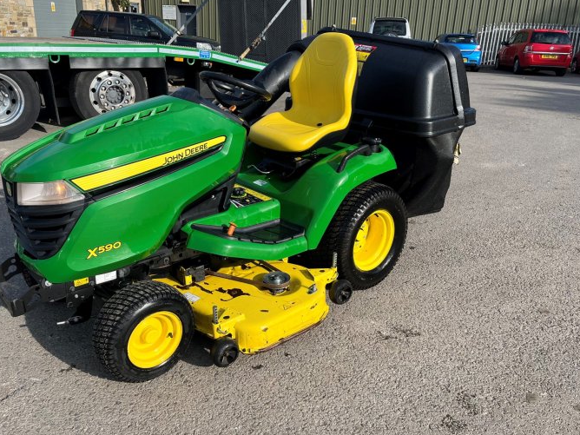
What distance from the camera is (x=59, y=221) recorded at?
7.86 ft

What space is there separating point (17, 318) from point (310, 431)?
1.83m

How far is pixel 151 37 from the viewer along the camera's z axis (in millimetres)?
11351

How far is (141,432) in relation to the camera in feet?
7.64

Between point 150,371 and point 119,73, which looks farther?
point 119,73

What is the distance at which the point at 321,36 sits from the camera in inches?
143

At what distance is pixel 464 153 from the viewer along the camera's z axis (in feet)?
23.5

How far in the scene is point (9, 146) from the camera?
6845 mm

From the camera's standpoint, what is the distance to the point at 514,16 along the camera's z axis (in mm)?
20802

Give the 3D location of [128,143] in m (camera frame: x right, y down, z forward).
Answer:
(-0.74, -0.34, 2.54)

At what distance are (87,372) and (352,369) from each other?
1.30m

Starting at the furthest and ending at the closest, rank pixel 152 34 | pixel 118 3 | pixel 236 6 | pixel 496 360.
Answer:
pixel 118 3 → pixel 152 34 → pixel 236 6 → pixel 496 360

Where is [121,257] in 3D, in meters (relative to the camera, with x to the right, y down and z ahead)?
(-0.77, 0.18, 2.53)

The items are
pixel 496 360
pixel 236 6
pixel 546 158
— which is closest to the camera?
pixel 496 360

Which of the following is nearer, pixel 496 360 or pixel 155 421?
pixel 155 421

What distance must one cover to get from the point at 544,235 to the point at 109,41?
293 inches

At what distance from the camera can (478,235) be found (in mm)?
4554

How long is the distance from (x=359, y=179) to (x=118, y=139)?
1464mm

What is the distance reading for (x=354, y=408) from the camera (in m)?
2.52

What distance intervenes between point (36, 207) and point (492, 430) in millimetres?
2182

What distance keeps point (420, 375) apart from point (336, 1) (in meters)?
21.1

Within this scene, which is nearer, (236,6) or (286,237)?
(286,237)

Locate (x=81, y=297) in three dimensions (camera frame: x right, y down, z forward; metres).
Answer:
(-0.97, 0.37, 2.56)
